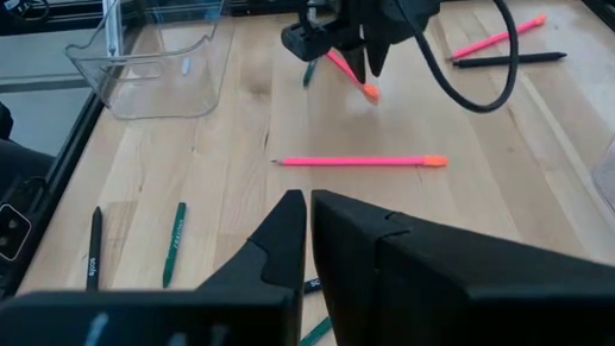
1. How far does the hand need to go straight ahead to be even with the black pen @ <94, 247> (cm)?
Around 22.5 centimeters forward.
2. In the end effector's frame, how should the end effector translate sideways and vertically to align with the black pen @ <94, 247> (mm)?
To line the gripper up with the black pen @ <94, 247> in its own frame, it should move 192 millimeters to the left and 179 millimeters down.
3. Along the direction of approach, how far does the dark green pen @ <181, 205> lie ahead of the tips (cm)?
Approx. 26.4 centimeters.
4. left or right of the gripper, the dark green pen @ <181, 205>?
My answer: left.
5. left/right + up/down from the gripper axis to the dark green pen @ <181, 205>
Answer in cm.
The gripper should go 11.2 centimeters to the left and 15.2 centimeters down.
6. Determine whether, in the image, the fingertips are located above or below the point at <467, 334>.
The fingertips appear above the point at <467, 334> in the image.
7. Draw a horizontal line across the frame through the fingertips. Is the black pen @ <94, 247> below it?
Yes.
